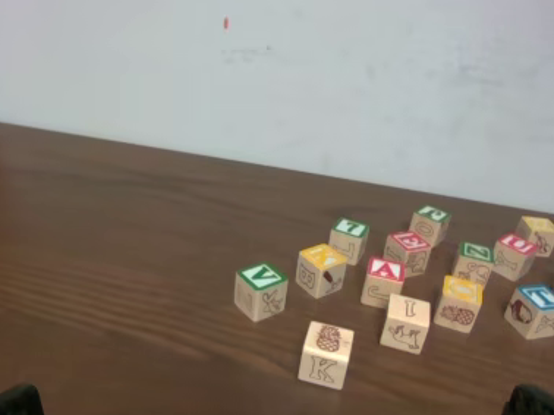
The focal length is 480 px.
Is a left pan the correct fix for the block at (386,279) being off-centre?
No
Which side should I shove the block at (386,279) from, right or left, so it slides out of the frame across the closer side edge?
Left
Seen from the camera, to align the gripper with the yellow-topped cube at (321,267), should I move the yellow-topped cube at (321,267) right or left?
Left
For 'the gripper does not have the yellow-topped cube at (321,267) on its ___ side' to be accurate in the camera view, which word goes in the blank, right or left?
Left
